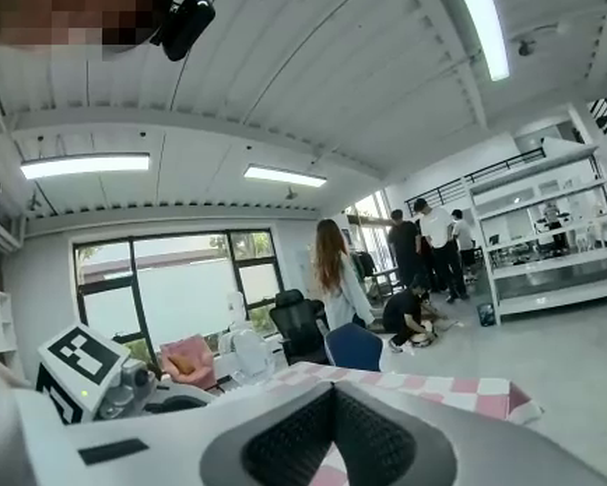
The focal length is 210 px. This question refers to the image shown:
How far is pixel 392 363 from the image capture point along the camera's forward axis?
6.528ft

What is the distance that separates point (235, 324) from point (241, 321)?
0.099 metres

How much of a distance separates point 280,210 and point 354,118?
2.524 meters

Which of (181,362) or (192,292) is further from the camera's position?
(192,292)

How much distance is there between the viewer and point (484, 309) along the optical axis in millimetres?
1946

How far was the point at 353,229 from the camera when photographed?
18.102 ft

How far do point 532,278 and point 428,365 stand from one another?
2602 millimetres

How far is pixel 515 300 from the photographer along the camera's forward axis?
1.906 metres

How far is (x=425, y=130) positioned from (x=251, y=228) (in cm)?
350.3

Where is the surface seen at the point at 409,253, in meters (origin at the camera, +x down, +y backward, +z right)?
(0.132, -3.144, 1.699)

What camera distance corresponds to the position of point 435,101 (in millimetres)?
2056

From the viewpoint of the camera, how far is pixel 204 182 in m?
2.962

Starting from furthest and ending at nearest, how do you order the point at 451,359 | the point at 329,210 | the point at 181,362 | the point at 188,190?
the point at 329,210 → the point at 188,190 → the point at 181,362 → the point at 451,359

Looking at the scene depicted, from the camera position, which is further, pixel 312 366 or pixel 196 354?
pixel 196 354

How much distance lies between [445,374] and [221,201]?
13.067ft

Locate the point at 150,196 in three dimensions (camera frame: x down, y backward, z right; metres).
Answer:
(-0.732, -2.812, -2.207)

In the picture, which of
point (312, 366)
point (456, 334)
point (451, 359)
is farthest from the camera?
point (456, 334)

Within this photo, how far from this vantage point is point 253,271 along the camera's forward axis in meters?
4.156

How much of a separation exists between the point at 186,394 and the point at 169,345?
10.400ft

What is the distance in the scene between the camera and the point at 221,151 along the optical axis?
2.455m

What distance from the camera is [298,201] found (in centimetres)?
442.7

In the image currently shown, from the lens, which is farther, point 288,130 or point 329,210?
point 329,210

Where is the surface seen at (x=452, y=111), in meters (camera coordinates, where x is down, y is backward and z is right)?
(-1.829, -2.194, 1.841)
